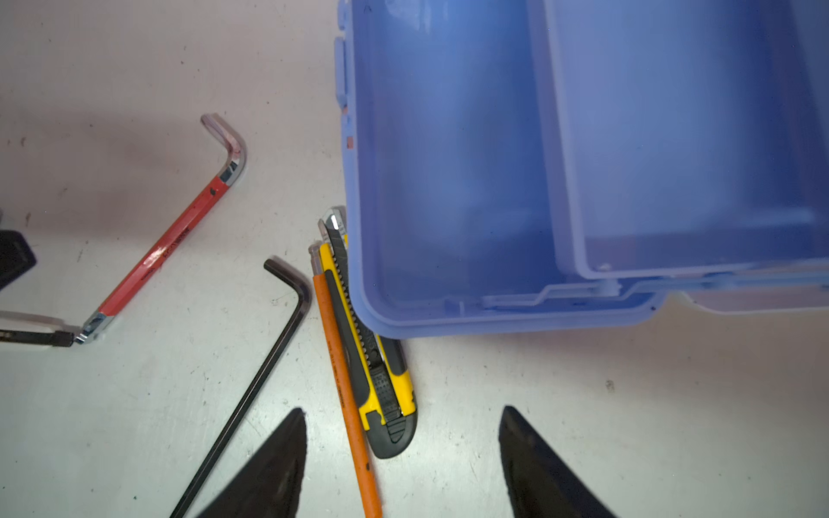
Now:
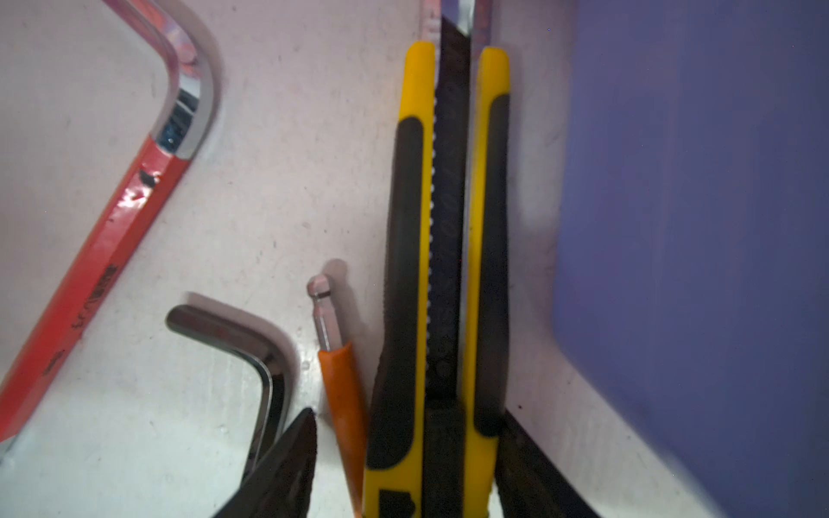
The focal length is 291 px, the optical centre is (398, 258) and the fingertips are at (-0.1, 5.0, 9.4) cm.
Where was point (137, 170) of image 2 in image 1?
[209, 188]
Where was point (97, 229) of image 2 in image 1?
[186, 211]
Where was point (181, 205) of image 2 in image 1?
[223, 205]
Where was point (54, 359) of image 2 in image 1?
[147, 272]
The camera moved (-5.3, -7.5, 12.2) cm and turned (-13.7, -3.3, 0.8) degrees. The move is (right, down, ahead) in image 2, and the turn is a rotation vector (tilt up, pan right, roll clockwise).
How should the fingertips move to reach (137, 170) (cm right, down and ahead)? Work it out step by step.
In image 1: (209, 188)
Lens distortion: small
Without the rotation = (209, 188) rotated by (13.7, 3.3, -0.8) degrees = (215, 115)
Disparity in x = 215 − 137 = 78 px
Pixels from centre = 215 − 398 = -183 px
Depth = (focal length × move right − pixels from centre × move ahead) ÷ disparity = (291 × (-5.3) − (-183) × 12.2) ÷ 78 = (-1542.3 − (-2232.6)) ÷ 78 = 690.3 ÷ 78 = 8.8 cm
Right of the camera ≈ -8.0 cm
Down from the camera ≈ -2.5 cm
Offset = (right, down, depth) − fingertips = (-8.0, -2.5, 8.8) − (-0.1, 5.0, 9.4) = (-7.9, -7.5, -0.6) cm
If I closed now, would that point be between the fingertips? no
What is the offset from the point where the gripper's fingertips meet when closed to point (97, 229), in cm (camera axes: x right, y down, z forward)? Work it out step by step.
In image 1: (186, 211)
Lens distortion: small
Without the rotation = (186, 211) rotated by (13.7, 3.3, -0.8) degrees = (196, 142)
Disparity in x = 196 − 97 = 99 px
Pixels from centre = 196 − 398 = -202 px
Depth = (focal length × move right − pixels from centre × move ahead) ÷ disparity = (291 × (-5.3) − (-202) × 12.2) ÷ 99 = (-1542.3 − (-2464.4)) ÷ 99 = 922.1 ÷ 99 = 9.3 cm
Right of the camera = (x − centre x) × depth ÷ focal length = (97 − 398) × 9.3 ÷ 291 = -9.6 cm
Down from the camera = (y − centre y) × depth ÷ focal length = (229 − 258) × 9.3 ÷ 291 = -0.9 cm
Offset = (right, down, depth) − fingertips = (-9.6, -0.9, 9.3) − (-0.1, 5.0, 9.4) = (-9.5, -5.9, -0.1) cm
If I closed now, would that point be between the fingertips? no
